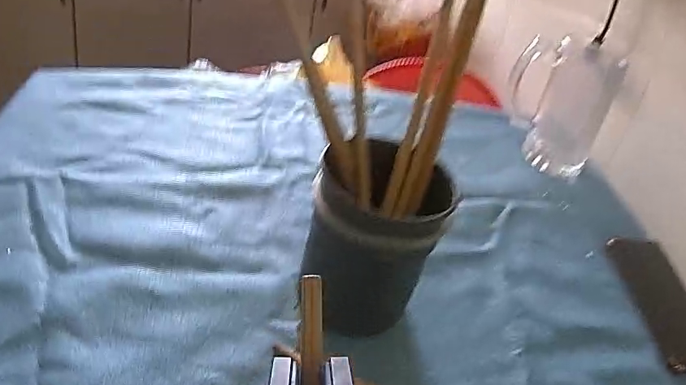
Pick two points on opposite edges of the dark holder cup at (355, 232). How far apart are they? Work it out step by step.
Real size ~ 6.9 cm
Edges: (313, 212), (424, 264)
Size in the image = sqrt((424 - 313)**2 + (264 - 212)**2) = 123 px
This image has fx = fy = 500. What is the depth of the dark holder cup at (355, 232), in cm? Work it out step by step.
Distance from the camera = focal length * real size / size in the image = 500 * 6.9 / 123 = 28.0 cm
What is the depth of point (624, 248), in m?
0.427
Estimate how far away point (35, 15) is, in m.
1.245
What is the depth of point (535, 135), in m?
0.532
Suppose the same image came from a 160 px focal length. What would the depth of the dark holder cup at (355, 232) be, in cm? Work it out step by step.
Distance from the camera = focal length * real size / size in the image = 160 * 6.9 / 123 = 9.0 cm
